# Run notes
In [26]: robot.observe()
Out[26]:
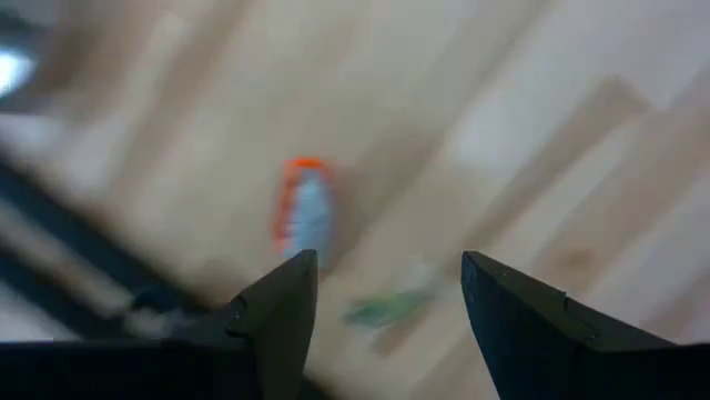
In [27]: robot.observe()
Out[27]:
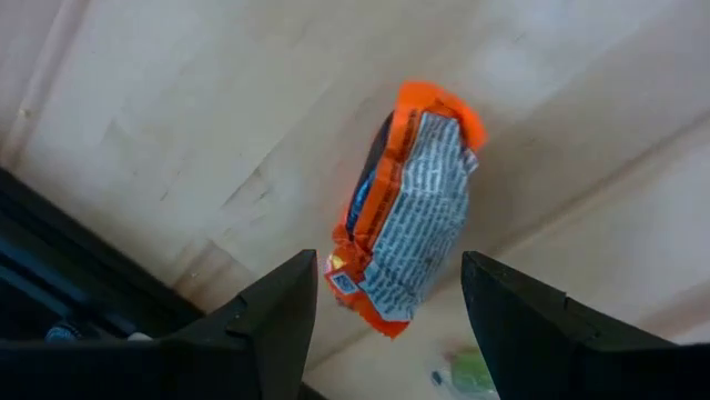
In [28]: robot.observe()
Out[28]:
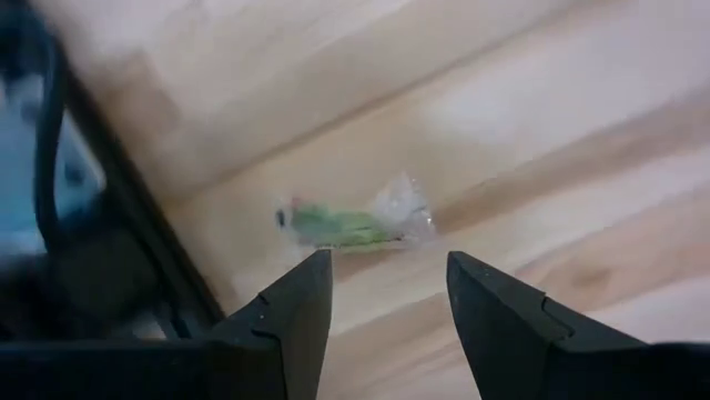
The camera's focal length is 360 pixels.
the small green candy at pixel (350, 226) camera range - 7 inches
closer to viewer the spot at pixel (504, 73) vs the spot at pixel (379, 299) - The spot at pixel (504, 73)
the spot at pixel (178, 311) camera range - 7 inches
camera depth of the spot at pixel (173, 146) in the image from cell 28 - 7 inches
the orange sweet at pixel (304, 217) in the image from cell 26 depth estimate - 9 inches
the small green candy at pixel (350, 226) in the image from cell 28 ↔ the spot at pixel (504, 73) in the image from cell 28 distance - 4 inches
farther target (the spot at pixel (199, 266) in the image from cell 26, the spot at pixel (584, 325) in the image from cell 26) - The spot at pixel (199, 266) in the image from cell 26
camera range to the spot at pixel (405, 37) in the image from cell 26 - 9 inches
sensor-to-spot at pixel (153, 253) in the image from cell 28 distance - 7 inches
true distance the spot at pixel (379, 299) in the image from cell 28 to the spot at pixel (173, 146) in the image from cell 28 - 5 inches
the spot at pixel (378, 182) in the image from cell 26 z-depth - 9 inches
